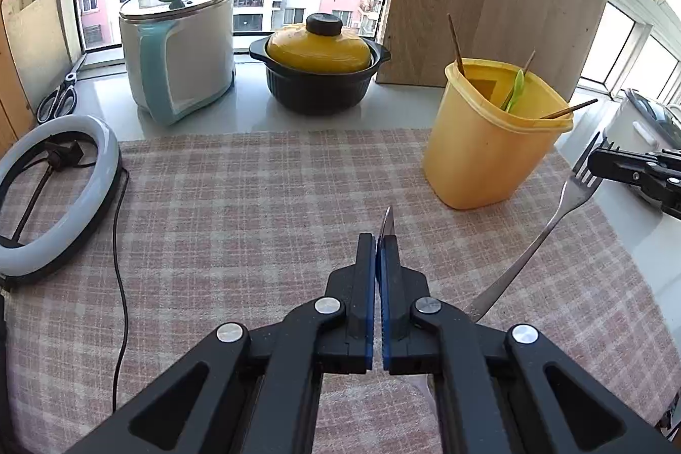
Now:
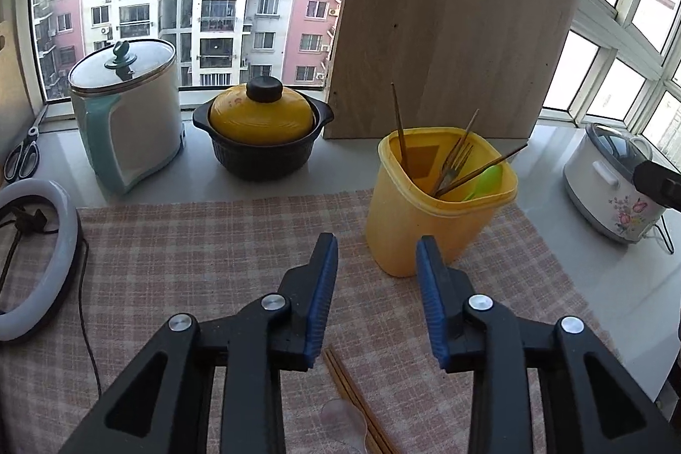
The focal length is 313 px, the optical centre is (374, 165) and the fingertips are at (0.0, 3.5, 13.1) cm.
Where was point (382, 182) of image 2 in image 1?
[449, 101]
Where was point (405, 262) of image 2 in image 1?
[467, 190]
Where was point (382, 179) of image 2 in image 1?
[448, 98]
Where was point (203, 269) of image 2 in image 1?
[256, 194]
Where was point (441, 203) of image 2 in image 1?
[512, 117]
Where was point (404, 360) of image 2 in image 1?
[466, 291]
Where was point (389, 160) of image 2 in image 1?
[457, 79]
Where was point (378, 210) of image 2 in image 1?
[442, 133]
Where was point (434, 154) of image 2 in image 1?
[492, 87]
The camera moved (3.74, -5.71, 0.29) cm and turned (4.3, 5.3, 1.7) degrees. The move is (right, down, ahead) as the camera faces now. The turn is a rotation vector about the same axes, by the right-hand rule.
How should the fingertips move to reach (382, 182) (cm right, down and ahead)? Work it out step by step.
In image 1: (449, 101)
Lens distortion: small
Corrected for the turn = (449, 101) rotated by (-4.3, -5.3, -1.7) degrees = (417, 124)
Shift in y = 124 - 182 = -58 px
Pixels from centre = 124 - 165 = -41 px
Depth = (focal length × move down - pixels from centre × move ahead) / shift = (313 × (-5.71) - (-41) × 0.29) / (-58) = (-1787.23 - (-11.89)) / (-58) = -1775.34 / (-58) = 30.6 cm
Right of the camera = (x - centre x) × depth / focal length = (382 - 374) × 30.6 / 313 = 0.8 cm
Down from the camera = (y - centre y) × depth / focal length = (182 - 165) × 30.6 / 313 = 1.7 cm
From the fingertips = (right, down, depth) - fingertips = (0.8, 1.7, 30.6) - (0.0, 3.5, 13.1) = (0.8, -1.8, 17.5) cm
Between the fingers? no
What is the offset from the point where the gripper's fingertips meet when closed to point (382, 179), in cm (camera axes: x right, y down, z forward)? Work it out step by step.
In image 1: (448, 98)
Lens distortion: small
Corrected for the turn = (448, 98) rotated by (-4.3, -5.3, -1.7) degrees = (416, 121)
Shift in y = 121 - 179 = -58 px
Pixels from centre = 121 - 165 = -44 px
Depth = (focal length × move down - pixels from centre × move ahead) / shift = (313 × (-5.71) - (-44) × 0.29) / (-58) = (-1787.23 - (-12.76)) / (-58) = -1774.47 / (-58) = 30.6 cm
Right of the camera = (x - centre x) × depth / focal length = (382 - 374) × 30.6 / 313 = 0.8 cm
Down from the camera = (y - centre y) × depth / focal length = (179 - 165) × 30.6 / 313 = 1.4 cm
From the fingertips = (right, down, depth) - fingertips = (0.8, 1.4, 30.6) - (0.0, 3.5, 13.1) = (0.8, -2.1, 17.5) cm
Between the fingers? no
